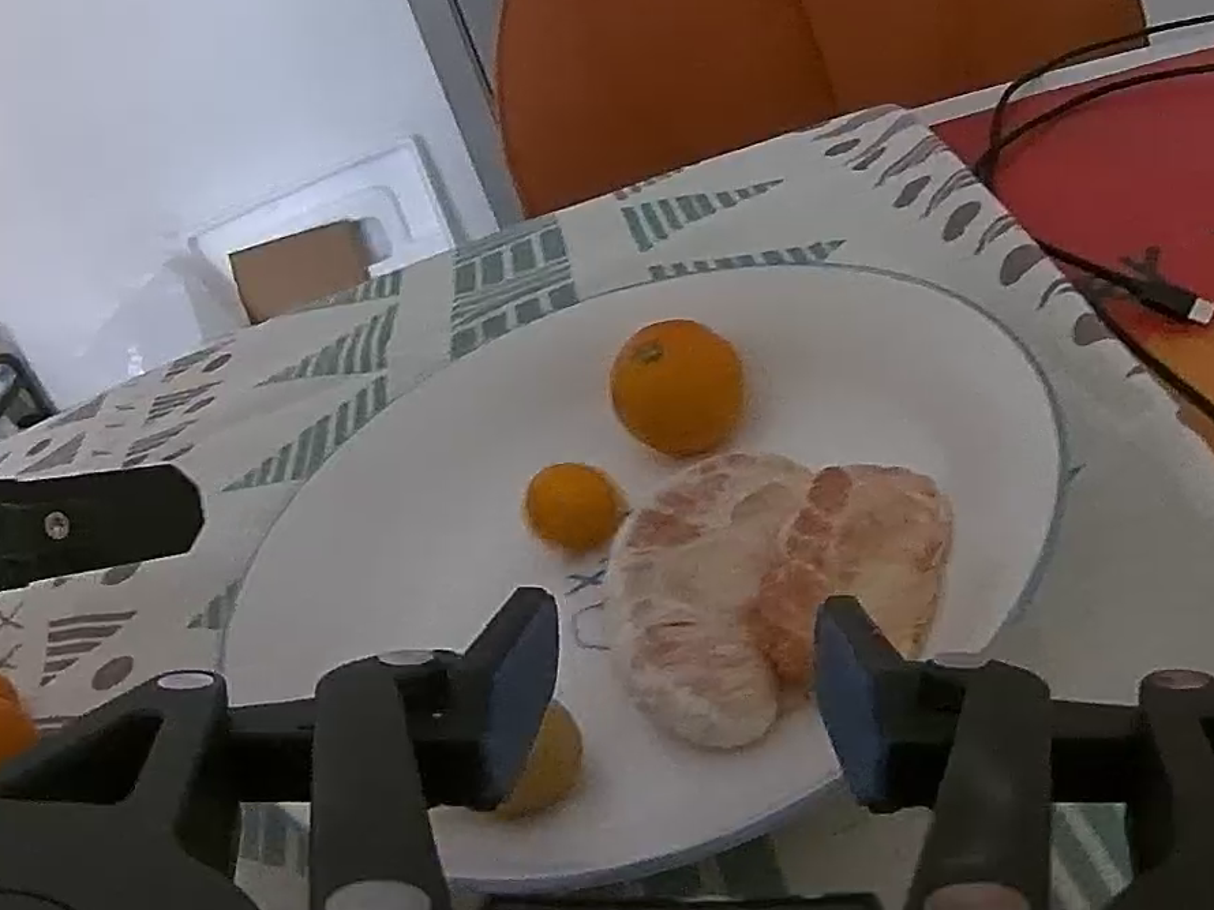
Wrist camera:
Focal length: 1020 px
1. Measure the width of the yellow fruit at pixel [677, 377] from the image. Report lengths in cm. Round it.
4 cm wide.
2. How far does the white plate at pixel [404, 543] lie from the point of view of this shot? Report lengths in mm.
About 274 mm.
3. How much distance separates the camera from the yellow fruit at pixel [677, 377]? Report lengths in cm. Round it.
It's roughly 28 cm from the lens.
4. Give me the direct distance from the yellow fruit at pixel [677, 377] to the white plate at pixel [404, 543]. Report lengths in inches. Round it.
About 4 in, straight-line.
